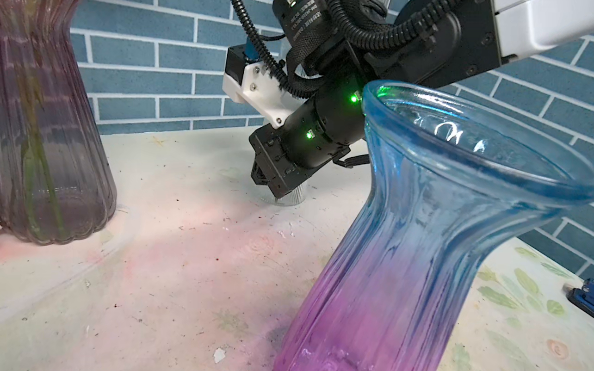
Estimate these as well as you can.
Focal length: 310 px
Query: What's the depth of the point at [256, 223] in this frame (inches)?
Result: The camera is 15.8in from the point at [256, 223].
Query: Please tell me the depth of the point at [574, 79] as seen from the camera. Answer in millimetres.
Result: 507mm.
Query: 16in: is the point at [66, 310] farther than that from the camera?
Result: No
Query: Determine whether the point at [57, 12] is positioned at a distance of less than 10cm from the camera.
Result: No
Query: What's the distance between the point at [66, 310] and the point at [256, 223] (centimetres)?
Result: Somewhere around 20.3cm.
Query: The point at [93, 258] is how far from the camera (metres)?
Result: Around 0.307m.
